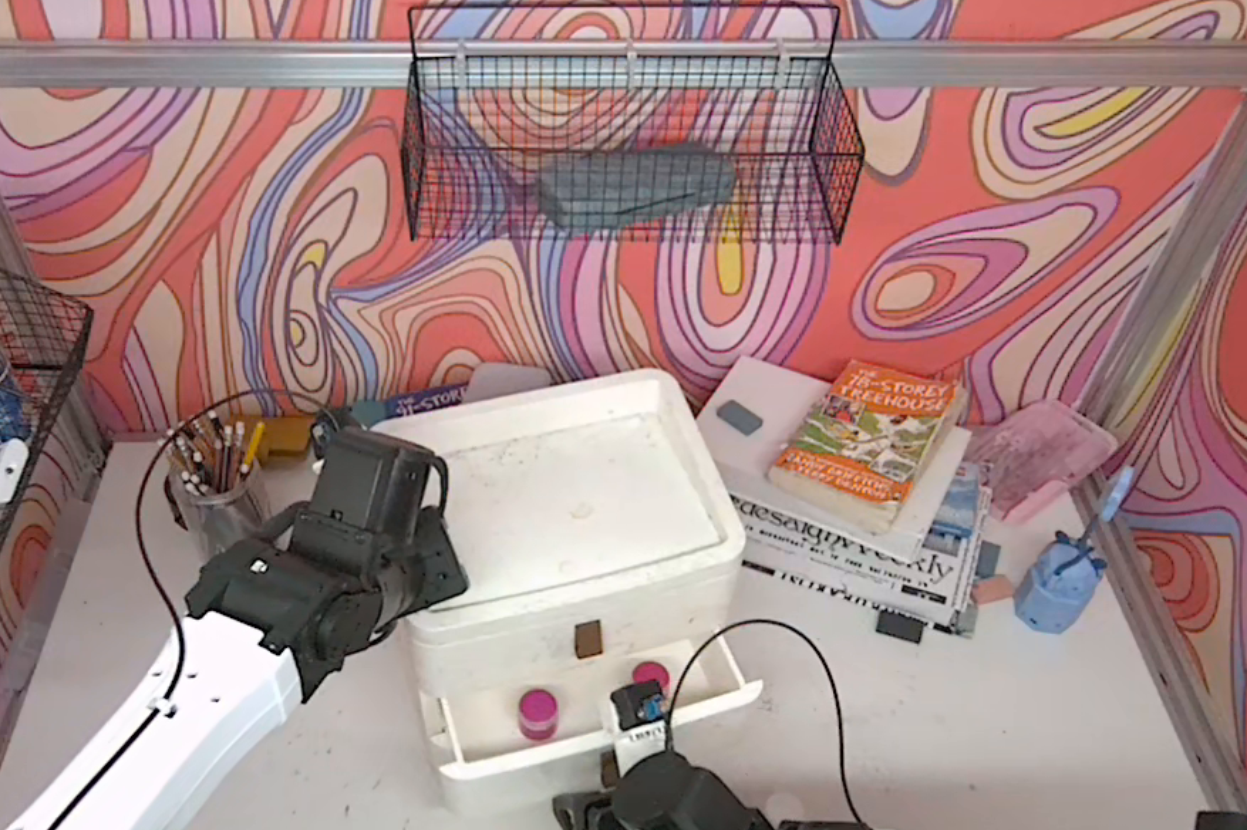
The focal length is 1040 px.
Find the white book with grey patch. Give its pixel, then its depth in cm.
(748, 417), 111.3 cm
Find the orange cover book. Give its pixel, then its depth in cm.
(866, 441), 105.0 cm
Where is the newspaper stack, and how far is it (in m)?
(937, 586), 1.041 m
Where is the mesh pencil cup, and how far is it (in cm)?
(211, 456), 99.7 cm
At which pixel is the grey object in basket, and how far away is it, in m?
(569, 186), 1.023 m
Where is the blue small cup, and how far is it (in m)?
(1057, 576), 1.002 m
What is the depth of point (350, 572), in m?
0.593
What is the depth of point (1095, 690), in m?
1.035
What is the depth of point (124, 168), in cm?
99.8
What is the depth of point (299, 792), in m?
0.946
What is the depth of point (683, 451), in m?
0.875
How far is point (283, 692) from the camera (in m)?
0.529
